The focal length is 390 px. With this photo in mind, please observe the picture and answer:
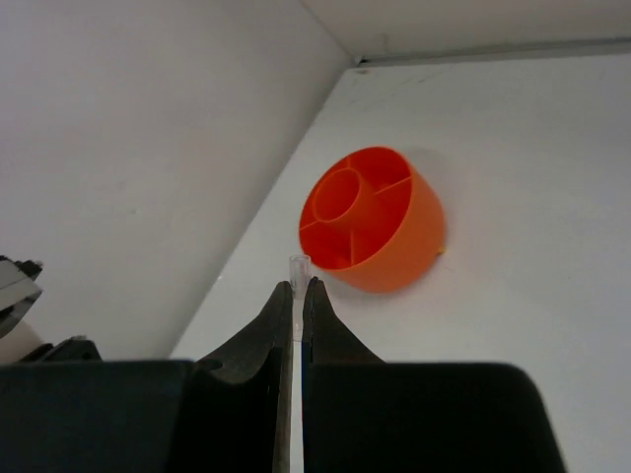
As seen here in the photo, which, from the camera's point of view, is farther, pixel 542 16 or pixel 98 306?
pixel 98 306

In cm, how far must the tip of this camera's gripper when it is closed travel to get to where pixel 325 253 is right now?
30.1

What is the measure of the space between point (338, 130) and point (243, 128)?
0.171 metres

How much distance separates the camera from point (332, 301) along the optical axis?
1.635ft

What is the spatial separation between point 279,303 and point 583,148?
384mm

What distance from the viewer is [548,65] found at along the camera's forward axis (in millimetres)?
437

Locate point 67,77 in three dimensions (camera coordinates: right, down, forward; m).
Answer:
(-0.346, -0.224, 0.533)

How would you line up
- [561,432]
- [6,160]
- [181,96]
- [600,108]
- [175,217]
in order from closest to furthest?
[561,432]
[600,108]
[6,160]
[181,96]
[175,217]

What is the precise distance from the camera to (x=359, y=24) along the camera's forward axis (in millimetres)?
648

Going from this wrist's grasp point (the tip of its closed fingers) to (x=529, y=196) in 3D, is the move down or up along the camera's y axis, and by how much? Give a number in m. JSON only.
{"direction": "up", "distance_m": 0.062}

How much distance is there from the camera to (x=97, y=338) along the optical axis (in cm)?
65.4

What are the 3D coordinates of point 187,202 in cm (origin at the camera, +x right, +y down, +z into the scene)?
(-22.4, -6.3, 67.3)

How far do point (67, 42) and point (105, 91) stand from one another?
0.232 ft

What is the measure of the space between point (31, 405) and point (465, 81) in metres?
0.573

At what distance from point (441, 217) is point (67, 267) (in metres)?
0.558

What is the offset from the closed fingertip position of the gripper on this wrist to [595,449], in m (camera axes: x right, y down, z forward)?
(0.202, 0.130, 0.124)

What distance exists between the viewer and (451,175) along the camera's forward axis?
46.2 cm

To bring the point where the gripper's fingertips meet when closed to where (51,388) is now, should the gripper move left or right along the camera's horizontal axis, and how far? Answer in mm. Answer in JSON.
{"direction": "left", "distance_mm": 17}

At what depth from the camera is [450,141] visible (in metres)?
0.485

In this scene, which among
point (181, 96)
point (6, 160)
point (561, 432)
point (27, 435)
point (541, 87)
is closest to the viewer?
point (27, 435)

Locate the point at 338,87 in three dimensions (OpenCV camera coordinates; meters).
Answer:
(0.039, -0.280, 0.716)

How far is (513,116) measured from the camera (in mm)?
439

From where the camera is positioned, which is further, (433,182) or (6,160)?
(6,160)

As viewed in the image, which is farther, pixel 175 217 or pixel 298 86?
pixel 298 86

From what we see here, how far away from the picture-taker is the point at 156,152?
623 millimetres

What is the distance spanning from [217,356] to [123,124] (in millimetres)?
609

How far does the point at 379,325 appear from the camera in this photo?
0.437m
